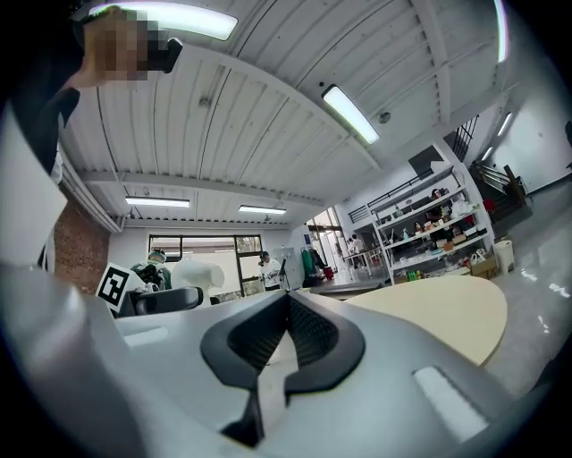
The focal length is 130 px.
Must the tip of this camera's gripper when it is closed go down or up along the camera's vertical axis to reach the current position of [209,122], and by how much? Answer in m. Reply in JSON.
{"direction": "up", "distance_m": 1.267}

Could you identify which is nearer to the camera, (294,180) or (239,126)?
(239,126)

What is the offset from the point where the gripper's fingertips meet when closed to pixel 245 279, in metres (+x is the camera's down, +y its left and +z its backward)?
(1.647, 1.434, -3.783)

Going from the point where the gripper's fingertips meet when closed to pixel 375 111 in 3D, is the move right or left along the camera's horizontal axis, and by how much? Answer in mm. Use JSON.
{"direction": "right", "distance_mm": 1251}

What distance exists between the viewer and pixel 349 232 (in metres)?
5.271

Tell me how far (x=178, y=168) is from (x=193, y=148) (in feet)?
1.583

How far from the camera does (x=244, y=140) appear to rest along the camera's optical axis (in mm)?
1618

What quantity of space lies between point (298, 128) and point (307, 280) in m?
4.425

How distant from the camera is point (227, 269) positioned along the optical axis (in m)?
3.703

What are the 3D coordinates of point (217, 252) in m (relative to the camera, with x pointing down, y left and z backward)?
(0.835, 2.219, -3.692)

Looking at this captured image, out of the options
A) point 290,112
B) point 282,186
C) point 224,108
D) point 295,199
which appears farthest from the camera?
point 295,199

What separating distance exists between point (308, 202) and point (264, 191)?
1.323m

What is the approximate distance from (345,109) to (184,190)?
285.0 cm

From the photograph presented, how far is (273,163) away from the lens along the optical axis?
2.172 metres

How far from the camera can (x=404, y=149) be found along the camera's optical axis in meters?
2.189

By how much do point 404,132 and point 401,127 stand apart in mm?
200

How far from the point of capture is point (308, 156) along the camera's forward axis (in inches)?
86.85

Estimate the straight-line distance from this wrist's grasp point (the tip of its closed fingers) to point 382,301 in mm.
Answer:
953

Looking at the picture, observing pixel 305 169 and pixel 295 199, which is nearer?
pixel 305 169

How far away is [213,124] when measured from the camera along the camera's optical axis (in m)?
1.258

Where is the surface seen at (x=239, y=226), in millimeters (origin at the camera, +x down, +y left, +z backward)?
(59, 1633, -4011)

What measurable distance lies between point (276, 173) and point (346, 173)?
164.6 cm

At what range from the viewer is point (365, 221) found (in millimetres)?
5148

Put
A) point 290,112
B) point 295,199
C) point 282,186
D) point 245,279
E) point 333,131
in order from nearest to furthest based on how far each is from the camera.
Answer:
point 290,112 → point 333,131 → point 282,186 → point 295,199 → point 245,279

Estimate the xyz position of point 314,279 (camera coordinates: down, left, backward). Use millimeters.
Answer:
(1912, -784, -4475)

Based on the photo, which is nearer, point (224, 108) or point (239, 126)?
point (224, 108)

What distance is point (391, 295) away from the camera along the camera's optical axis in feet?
2.389
